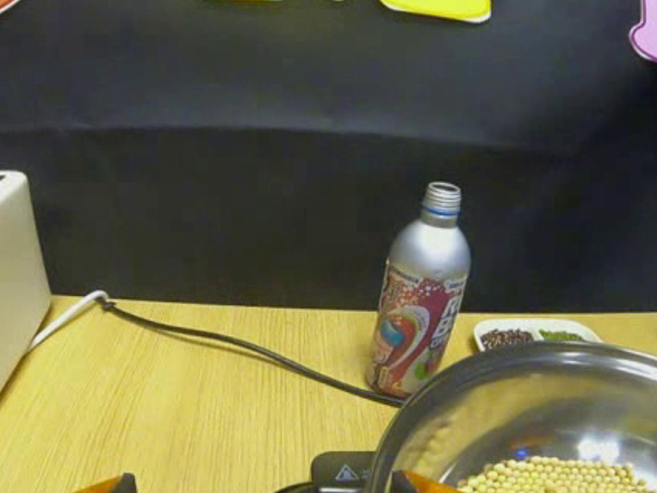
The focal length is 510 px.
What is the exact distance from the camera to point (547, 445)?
0.250 meters

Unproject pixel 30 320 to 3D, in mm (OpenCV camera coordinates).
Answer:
(-266, 72, 381)

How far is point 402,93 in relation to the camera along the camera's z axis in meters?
0.542

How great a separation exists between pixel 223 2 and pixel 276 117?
0.161m

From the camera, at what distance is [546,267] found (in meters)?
0.654

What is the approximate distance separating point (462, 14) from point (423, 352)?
1.443 feet

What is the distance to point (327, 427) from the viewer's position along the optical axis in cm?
33.9

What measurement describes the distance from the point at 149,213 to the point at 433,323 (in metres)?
0.358

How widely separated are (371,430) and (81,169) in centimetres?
43.3

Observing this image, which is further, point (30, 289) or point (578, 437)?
point (30, 289)

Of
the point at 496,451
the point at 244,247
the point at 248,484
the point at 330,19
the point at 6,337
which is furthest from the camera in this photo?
the point at 244,247

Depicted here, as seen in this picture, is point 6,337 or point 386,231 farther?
point 386,231

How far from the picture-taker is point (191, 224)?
55.4cm

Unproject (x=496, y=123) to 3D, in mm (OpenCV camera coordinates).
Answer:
(208, -172, 569)

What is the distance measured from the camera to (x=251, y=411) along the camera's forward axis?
34.5 centimetres

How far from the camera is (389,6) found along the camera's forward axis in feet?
1.656

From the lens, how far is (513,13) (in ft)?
1.695

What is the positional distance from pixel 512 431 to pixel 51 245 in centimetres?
53.4

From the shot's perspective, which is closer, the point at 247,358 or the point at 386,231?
the point at 247,358

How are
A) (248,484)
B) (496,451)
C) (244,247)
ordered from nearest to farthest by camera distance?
(496,451)
(248,484)
(244,247)

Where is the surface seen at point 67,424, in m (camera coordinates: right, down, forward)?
(-0.186, 0.143, 0.299)

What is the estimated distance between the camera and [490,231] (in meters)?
0.626

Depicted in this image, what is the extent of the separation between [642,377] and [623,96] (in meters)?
0.498
